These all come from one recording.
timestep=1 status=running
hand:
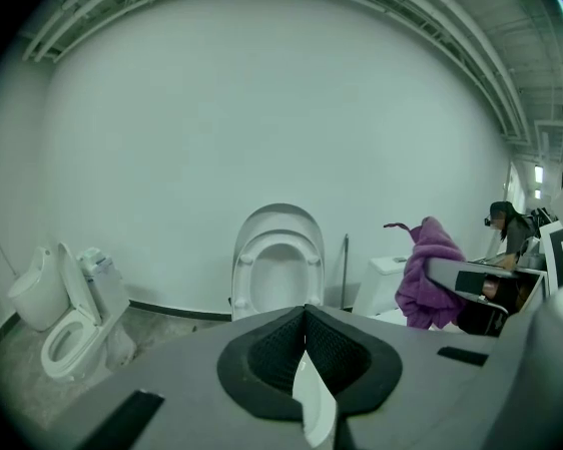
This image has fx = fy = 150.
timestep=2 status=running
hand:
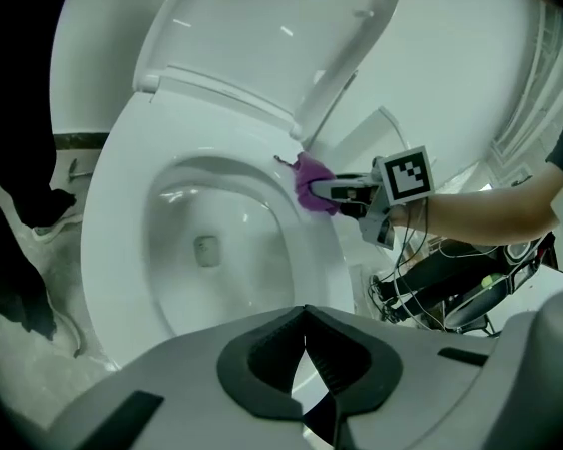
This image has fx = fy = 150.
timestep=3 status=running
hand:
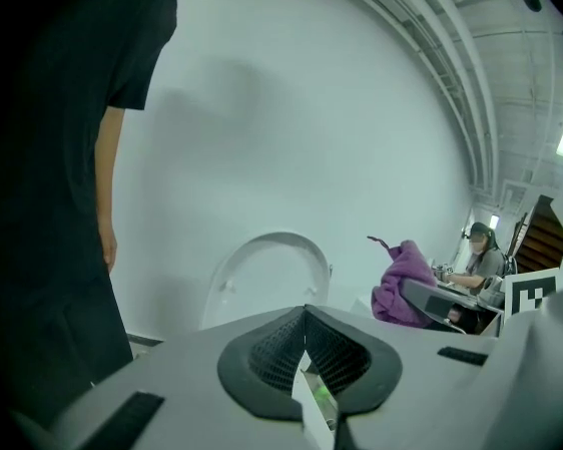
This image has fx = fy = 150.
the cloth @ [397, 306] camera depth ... 14.4 centimeters
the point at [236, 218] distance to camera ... 64.6 centimeters
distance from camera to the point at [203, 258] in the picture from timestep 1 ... 94.2 centimeters
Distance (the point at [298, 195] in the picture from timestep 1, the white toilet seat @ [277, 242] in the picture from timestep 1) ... 41.4 centimeters
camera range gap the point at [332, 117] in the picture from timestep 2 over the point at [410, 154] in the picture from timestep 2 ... 58.5 centimeters
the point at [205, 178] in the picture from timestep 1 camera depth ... 81.3 centimeters
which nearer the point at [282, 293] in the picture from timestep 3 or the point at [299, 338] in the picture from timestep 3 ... the point at [299, 338] in the picture from timestep 3
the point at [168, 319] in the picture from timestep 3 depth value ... 66.9 centimeters
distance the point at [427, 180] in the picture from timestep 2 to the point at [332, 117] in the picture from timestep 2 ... 80.7 centimeters
